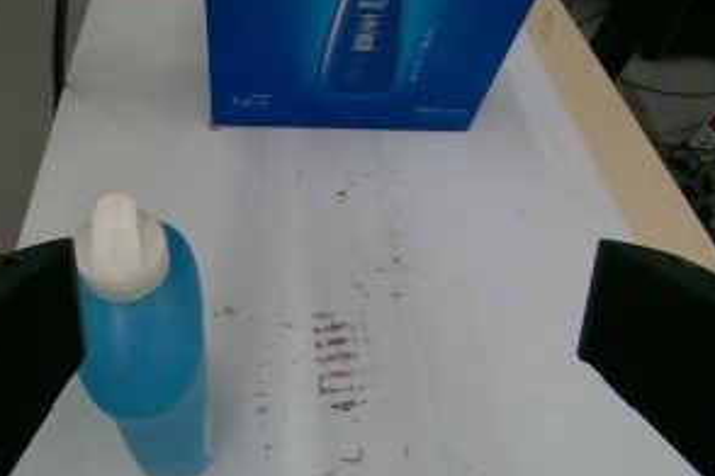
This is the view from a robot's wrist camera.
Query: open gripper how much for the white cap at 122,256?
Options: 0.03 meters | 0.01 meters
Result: 0.03 meters
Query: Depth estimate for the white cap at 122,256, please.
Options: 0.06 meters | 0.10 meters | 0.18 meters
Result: 0.18 meters
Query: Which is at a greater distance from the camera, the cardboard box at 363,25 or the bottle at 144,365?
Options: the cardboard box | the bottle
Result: the cardboard box
